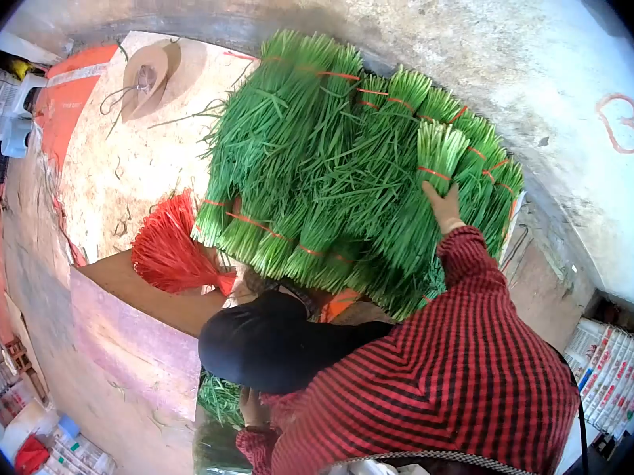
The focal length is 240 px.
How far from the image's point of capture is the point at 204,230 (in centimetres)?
62.6

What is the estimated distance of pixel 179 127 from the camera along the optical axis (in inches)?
25.35

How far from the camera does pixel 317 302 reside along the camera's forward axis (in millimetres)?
716

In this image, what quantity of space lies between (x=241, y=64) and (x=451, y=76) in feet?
2.09

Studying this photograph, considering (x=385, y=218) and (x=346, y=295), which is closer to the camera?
(x=385, y=218)

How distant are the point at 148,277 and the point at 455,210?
0.89 metres

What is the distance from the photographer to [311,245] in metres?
0.64

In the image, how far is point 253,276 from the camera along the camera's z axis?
695 millimetres

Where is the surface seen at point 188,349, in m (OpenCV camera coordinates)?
(-0.273, 0.239, 0.428)

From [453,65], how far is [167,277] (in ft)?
3.27

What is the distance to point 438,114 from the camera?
0.54 meters

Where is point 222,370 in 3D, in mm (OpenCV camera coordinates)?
(-147, 209, 318)

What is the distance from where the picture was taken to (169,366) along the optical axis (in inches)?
17.12

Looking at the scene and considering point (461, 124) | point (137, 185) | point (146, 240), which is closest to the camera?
point (461, 124)

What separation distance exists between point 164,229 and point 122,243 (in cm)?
27.4

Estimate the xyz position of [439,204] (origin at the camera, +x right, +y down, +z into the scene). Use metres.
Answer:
(0.271, -0.073, 0.485)

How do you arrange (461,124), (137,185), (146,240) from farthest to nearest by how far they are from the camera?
(137,185) > (146,240) > (461,124)

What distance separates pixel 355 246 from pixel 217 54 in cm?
78.4

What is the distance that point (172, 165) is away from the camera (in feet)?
2.17

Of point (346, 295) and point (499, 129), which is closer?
point (499, 129)

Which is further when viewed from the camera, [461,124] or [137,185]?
[137,185]

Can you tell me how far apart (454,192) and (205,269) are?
71.3 centimetres

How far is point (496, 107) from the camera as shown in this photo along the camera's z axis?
458 millimetres
